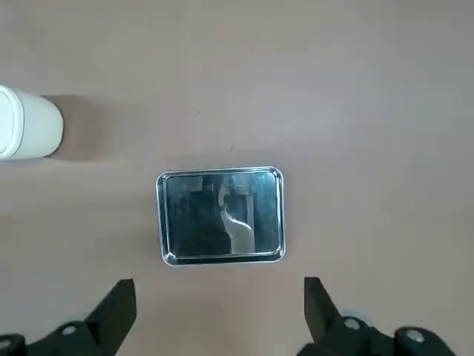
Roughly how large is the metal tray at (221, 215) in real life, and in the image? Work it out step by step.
Physical size ~ 26.8 cm
Edge pixels: (159, 218), (283, 213)
Apparent size = sqrt((283 - 159)**2 + (218 - 213)**2) = 124 px
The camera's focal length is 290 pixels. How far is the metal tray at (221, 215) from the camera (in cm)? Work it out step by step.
Depth = focal length * physical size / apparent size = 290 * 26.8 / 124 = 62.7 cm
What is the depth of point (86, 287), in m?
0.644
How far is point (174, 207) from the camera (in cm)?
61.6
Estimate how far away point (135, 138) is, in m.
0.611
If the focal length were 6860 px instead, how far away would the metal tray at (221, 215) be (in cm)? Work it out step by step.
Depth = focal length * physical size / apparent size = 6860 * 26.8 / 124 = 1482.6 cm
